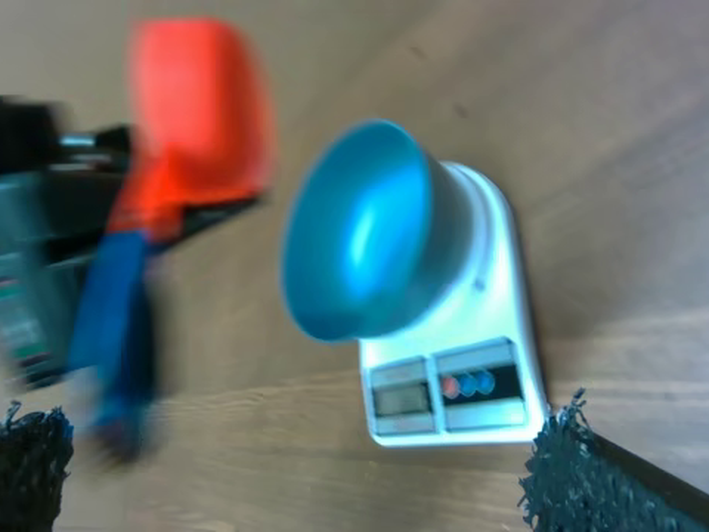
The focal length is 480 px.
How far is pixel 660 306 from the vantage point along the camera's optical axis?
28.4 cm

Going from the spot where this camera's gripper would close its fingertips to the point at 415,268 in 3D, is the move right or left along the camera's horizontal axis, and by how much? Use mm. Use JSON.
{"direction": "right", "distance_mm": 46}

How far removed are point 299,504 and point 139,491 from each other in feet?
1.616

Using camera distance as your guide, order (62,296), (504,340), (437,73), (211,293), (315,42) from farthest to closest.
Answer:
(211,293), (315,42), (437,73), (504,340), (62,296)

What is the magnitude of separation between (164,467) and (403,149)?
66.3 cm

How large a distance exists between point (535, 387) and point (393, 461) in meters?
0.147

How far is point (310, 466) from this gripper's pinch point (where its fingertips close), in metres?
0.420

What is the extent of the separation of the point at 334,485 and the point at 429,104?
375mm

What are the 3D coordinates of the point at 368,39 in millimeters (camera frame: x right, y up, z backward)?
(15, 261, -552)

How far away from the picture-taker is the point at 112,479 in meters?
0.892

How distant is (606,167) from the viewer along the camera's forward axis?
32.7 centimetres

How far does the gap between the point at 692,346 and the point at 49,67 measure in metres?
0.710

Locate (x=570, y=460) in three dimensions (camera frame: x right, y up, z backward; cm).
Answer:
(3.7, -3.4, -8.8)

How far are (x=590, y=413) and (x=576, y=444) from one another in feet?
0.792

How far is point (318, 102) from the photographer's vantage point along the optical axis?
642 millimetres

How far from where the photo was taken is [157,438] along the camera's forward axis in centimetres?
81.0

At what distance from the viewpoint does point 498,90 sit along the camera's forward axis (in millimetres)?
414

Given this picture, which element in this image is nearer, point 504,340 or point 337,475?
point 504,340

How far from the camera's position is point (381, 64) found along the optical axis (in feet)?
1.823

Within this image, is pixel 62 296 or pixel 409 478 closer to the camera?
pixel 62 296

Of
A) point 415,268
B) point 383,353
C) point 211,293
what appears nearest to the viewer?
point 415,268

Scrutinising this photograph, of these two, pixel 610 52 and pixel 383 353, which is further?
pixel 383 353

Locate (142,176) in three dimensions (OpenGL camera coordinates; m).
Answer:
(-0.072, 0.030, -0.157)

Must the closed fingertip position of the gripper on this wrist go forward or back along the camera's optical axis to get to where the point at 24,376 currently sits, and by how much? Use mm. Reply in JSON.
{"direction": "forward", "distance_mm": 59}

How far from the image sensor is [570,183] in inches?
13.50

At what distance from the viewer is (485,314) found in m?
0.342

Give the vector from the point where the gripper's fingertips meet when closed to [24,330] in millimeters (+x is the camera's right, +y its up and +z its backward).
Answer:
(-100, 13, -54)
